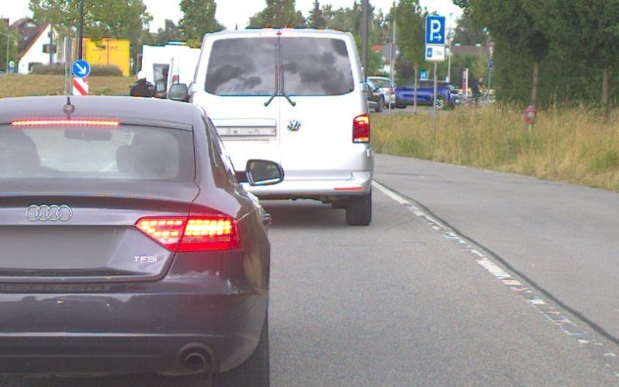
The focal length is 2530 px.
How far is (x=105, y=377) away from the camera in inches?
402

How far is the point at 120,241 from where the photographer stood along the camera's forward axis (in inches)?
403

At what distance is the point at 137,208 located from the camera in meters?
10.3

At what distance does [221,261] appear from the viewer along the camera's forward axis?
10334mm

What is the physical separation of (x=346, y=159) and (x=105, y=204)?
1446 centimetres

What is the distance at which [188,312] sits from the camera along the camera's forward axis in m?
10.2

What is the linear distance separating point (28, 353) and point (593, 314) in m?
6.71

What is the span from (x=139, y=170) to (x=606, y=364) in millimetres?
3778

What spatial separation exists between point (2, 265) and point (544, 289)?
843 centimetres

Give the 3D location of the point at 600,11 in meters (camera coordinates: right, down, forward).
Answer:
(6.82, -4.25, 59.45)

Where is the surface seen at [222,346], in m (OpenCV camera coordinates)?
(-0.35, 0.61, 10.22)

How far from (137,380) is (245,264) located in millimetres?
647

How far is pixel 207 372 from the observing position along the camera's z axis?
1045cm

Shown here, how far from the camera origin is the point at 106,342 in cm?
1014

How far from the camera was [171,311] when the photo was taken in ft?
33.4

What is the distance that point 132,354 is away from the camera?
1022cm

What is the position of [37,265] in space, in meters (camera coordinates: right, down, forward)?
(-1.10, 0.29, 10.22)
